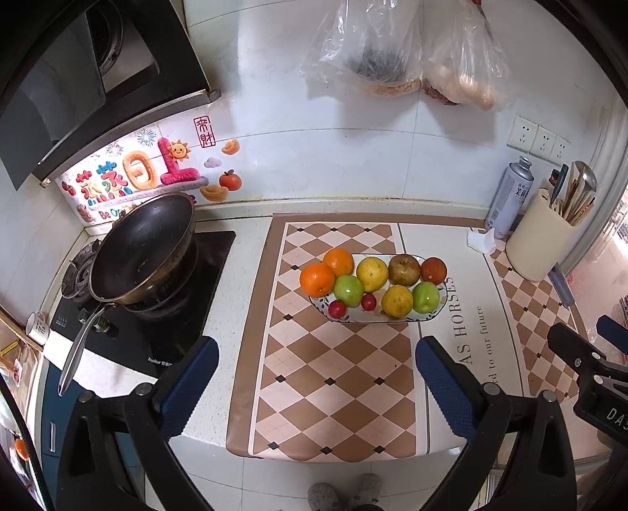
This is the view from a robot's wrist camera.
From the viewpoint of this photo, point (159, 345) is 0.412 metres away.
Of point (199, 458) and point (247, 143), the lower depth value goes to point (247, 143).
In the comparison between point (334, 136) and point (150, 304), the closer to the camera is point (150, 304).
